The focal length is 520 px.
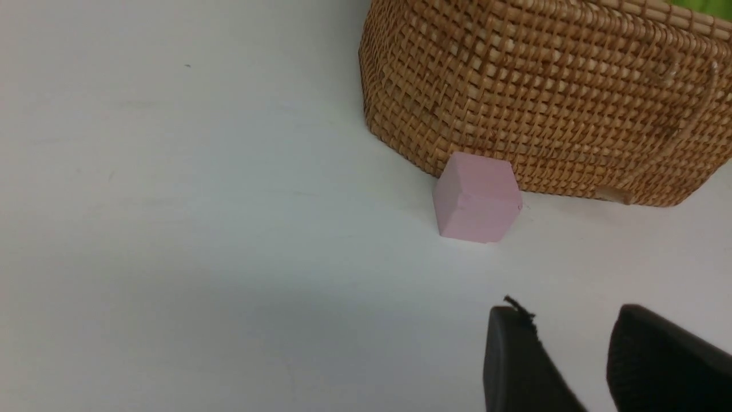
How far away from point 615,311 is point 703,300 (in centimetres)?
7.3

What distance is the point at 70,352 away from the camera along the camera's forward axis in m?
0.191

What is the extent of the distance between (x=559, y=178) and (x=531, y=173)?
21 mm

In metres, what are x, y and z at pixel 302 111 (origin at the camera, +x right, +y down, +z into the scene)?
(-0.042, -0.064, 0.327)

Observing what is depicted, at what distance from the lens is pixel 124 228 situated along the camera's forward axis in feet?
0.765

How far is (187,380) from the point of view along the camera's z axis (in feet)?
0.644

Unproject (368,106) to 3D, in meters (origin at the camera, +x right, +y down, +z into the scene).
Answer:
(0.000, -0.068, 0.331)

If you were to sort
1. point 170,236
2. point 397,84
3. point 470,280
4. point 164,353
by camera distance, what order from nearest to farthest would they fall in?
point 164,353
point 170,236
point 470,280
point 397,84

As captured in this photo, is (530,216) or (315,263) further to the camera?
(530,216)

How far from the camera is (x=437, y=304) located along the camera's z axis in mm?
255

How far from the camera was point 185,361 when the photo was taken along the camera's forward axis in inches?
7.91

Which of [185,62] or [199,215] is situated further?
[185,62]

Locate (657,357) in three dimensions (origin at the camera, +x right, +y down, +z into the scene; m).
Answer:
(0.056, 0.028, 0.100)

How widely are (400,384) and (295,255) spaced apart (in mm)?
77

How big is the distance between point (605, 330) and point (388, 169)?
149 mm

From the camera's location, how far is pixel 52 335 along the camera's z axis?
19.4cm

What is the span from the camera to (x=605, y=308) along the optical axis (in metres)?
0.286

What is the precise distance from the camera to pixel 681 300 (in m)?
0.310

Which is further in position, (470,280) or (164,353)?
(470,280)

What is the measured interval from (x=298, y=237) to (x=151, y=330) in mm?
81

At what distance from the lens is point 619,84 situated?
0.275 meters

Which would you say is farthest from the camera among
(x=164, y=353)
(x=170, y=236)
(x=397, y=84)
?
(x=397, y=84)

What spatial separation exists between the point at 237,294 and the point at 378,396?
0.244 feet
